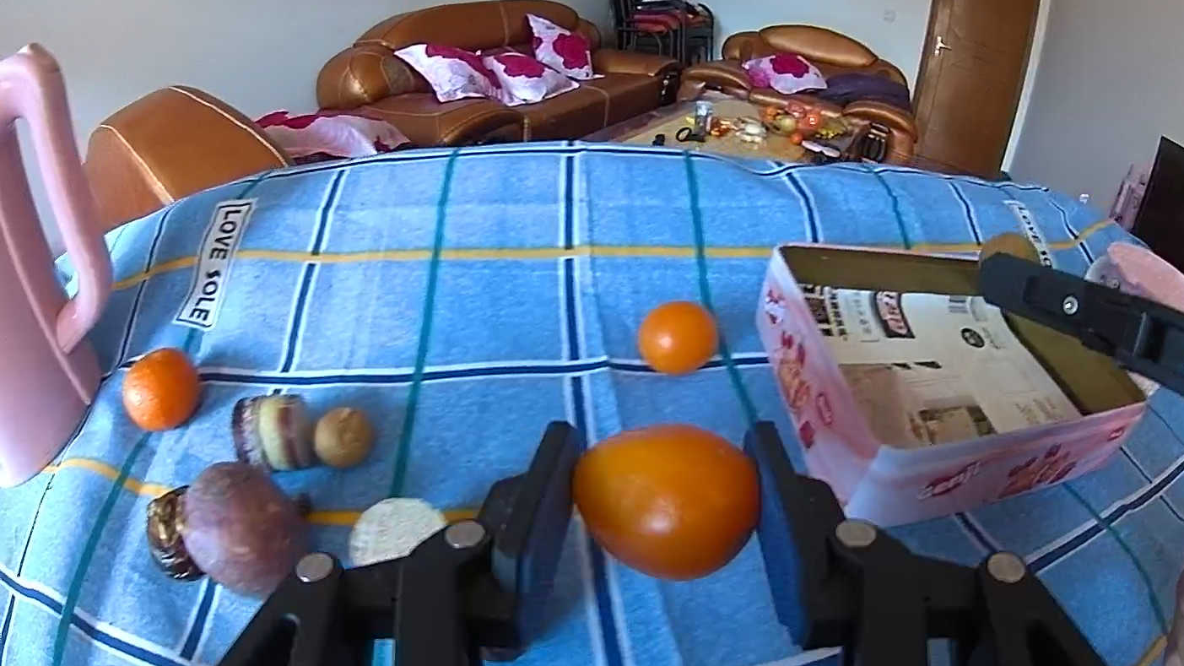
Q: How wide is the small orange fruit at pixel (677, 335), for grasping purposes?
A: 3.8 centimeters
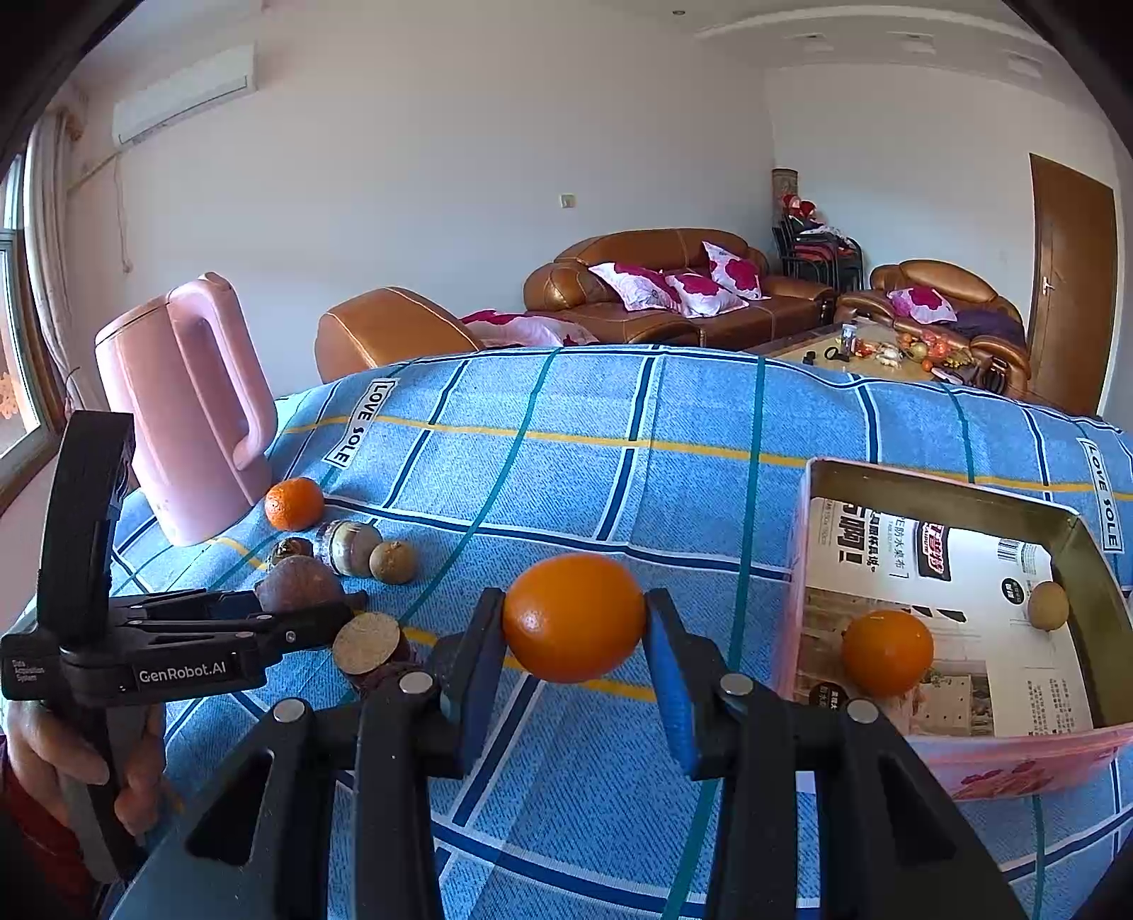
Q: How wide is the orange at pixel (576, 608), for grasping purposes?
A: 3.6 centimeters
